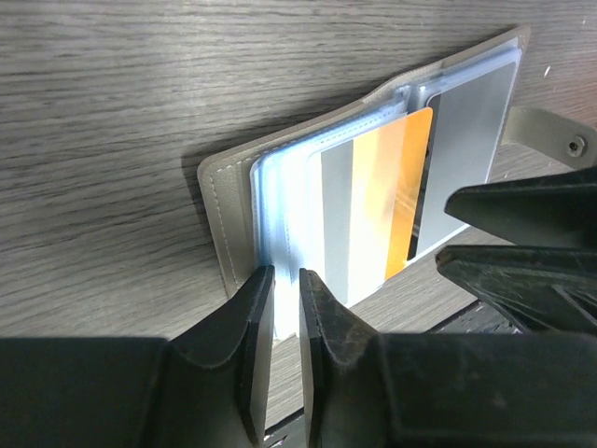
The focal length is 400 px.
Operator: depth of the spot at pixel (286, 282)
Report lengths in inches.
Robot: ~6.0 in.
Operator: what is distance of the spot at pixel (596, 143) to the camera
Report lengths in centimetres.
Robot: ~17.7 cm.
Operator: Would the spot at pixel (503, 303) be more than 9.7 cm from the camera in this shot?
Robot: Yes.
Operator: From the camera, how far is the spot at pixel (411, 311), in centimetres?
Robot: ~26.9 cm.
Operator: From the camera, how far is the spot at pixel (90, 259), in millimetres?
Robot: ~109 mm.
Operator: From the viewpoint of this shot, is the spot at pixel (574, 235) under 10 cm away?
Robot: No.
